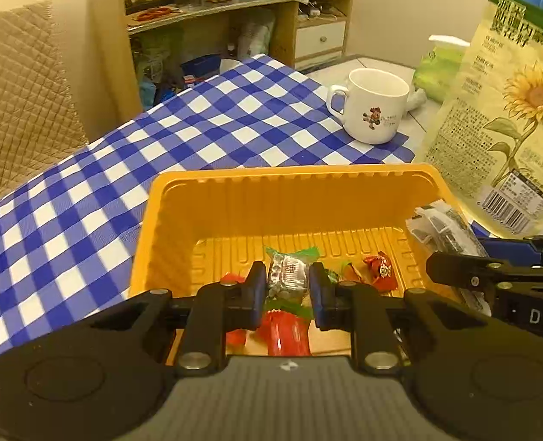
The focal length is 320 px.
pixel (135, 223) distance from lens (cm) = 31.7
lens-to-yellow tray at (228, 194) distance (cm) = 28.4
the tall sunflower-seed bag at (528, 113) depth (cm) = 24.7
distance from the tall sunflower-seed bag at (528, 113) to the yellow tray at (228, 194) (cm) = 33.0
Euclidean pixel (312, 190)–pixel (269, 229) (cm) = 5.7
